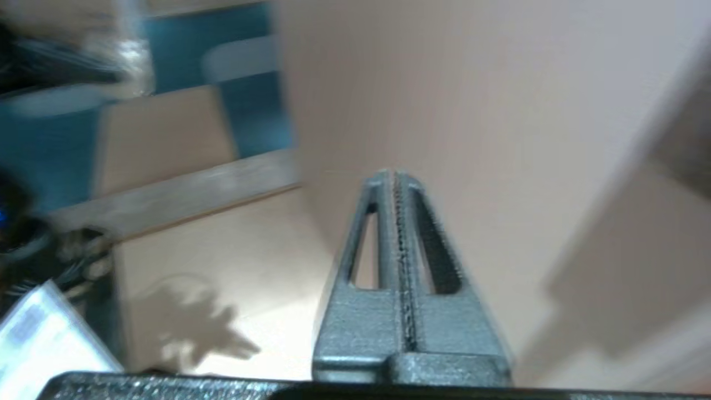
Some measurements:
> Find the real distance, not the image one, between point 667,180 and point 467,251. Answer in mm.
231 mm
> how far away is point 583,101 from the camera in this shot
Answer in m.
0.221 m
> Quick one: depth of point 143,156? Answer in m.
1.500 m
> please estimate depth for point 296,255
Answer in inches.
46.6 in
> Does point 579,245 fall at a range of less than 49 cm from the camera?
yes
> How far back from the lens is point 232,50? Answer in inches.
83.7 in
